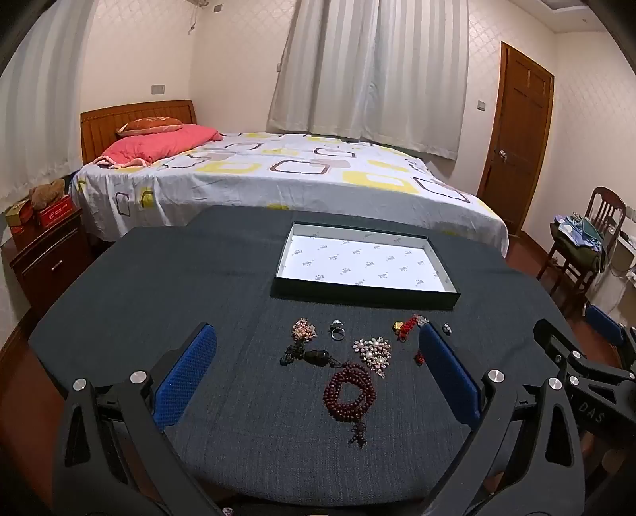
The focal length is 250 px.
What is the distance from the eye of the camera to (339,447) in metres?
0.201

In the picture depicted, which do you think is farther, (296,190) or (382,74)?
(382,74)

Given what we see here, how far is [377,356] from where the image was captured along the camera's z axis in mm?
303

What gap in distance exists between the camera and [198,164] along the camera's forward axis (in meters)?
0.880

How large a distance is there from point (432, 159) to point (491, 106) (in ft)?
2.900

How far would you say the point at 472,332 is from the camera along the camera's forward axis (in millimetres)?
348

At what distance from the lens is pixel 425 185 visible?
34.19 inches

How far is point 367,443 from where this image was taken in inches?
8.08

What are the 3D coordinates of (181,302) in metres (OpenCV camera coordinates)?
(-0.221, 0.075, 0.350)

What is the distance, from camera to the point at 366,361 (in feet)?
0.986

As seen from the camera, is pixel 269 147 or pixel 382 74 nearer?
pixel 269 147

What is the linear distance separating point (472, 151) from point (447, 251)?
1.890 meters

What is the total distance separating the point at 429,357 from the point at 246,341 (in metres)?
0.269

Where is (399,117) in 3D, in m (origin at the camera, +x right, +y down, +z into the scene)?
(0.664, -1.137, 1.690)

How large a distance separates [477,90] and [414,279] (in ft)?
7.302

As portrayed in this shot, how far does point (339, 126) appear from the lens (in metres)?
1.812

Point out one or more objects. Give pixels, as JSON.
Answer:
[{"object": "bead strand", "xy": [349, 391]}]

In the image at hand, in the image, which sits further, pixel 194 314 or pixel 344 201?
pixel 344 201
